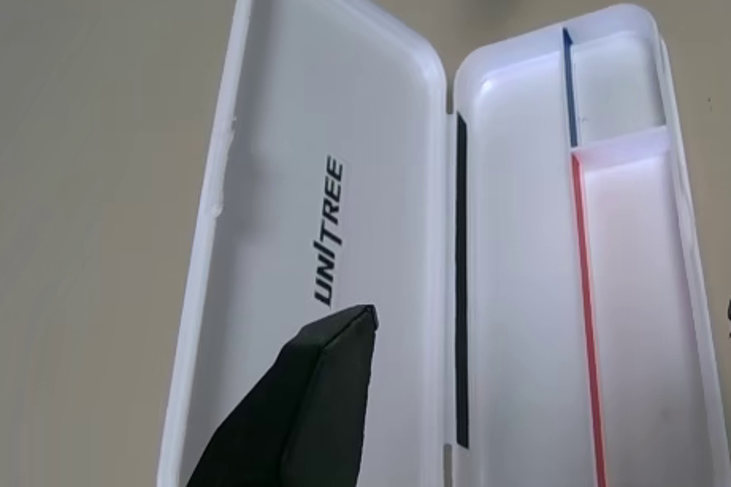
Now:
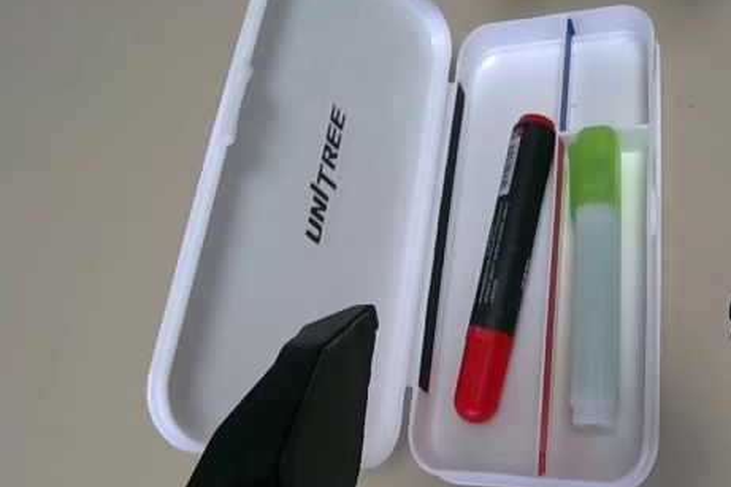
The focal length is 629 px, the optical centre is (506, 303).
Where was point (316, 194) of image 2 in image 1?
[320, 252]
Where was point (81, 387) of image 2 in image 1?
[111, 484]
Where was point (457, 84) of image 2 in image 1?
[456, 116]
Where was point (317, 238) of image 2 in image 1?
[328, 299]
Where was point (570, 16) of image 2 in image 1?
[564, 26]
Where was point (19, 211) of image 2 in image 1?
[36, 309]
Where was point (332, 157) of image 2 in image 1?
[333, 211]
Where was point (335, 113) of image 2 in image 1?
[331, 164]
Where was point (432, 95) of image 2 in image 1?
[432, 132]
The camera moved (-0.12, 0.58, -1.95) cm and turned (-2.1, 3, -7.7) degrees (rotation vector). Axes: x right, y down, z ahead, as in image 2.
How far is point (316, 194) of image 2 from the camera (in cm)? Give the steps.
Match in image 1: (320, 252)
Lens distortion: small
Without the rotation = (320, 252) rotated by (2.1, -3, 7.7) degrees = (293, 200)
Parallax in x = 293 - 316 = -23 px
Pixels from centre = 293 - 506 = -213 px
Depth = (focal length × move right - pixels from centre × move ahead) / parallax = (629 × (-0.12) - (-213) × (-1.95)) / (-23) = (-75.48 - 415.35) / (-23) = -490.83 / (-23) = 21.3 cm
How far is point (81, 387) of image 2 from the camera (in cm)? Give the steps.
Match in image 1: (111, 484)
Lens distortion: small
Without the rotation = (111, 484) rotated by (2.1, -3, 7.7) degrees = (47, 407)
Parallax in x = 47 - 81 = -34 px
Pixels from centre = 47 - 506 = -459 px
Depth = (focal length × move right - pixels from centre × move ahead) / parallax = (629 × (-0.12) - (-459) × (-1.95)) / (-34) = (-75.48 - 895.05) / (-34) = -970.53 / (-34) = 28.5 cm
